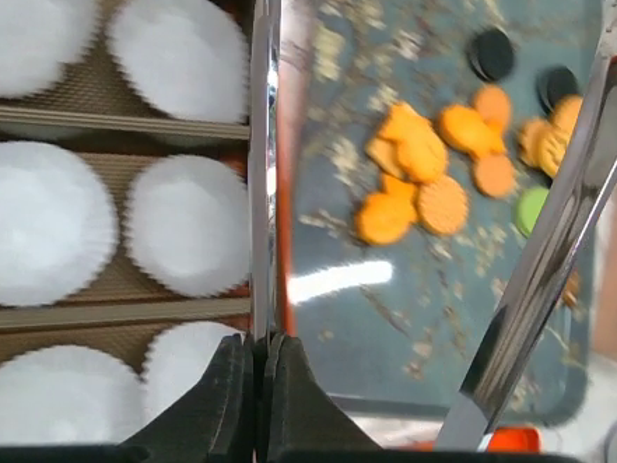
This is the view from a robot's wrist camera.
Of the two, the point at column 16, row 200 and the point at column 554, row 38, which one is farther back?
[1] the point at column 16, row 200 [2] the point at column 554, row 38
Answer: 2
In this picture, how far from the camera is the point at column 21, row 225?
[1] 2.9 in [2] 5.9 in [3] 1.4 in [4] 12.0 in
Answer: 4
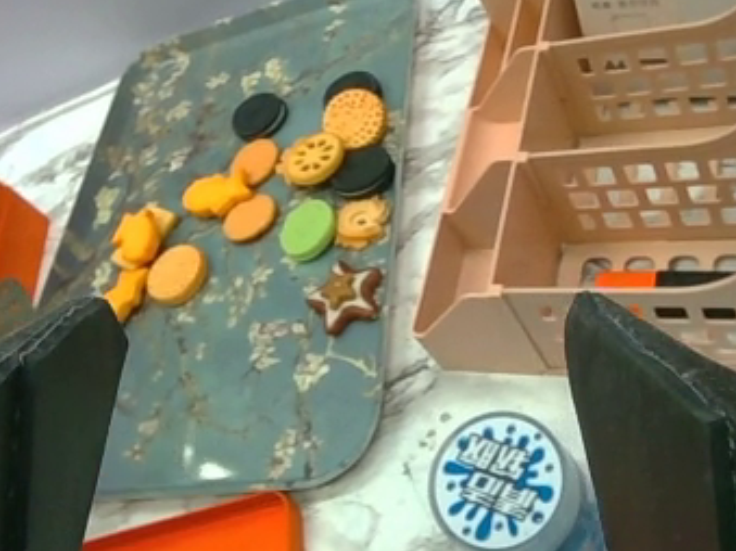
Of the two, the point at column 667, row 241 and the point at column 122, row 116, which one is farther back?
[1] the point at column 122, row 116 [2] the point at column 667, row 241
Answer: 1
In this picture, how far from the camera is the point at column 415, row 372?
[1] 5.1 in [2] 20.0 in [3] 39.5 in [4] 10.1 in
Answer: 2
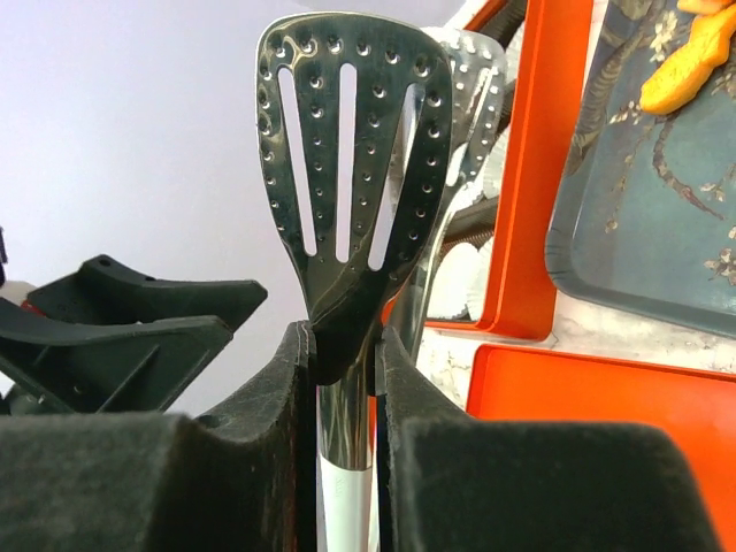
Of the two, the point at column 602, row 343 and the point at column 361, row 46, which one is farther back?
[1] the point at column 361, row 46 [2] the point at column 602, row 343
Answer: 2
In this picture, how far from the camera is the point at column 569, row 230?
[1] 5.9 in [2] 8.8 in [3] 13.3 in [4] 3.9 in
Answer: 3
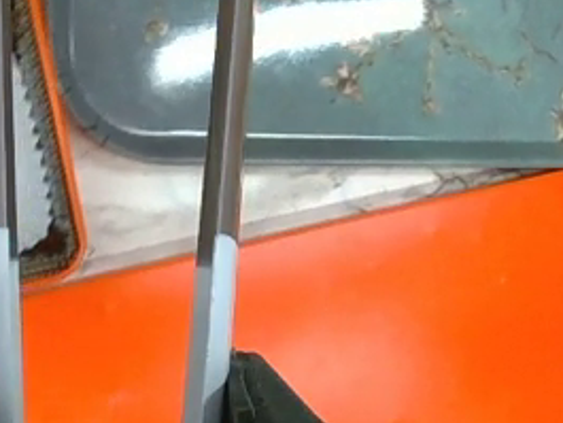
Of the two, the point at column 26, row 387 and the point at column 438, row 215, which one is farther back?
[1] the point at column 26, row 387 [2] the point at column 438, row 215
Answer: 2
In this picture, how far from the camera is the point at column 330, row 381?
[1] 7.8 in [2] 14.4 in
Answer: 2
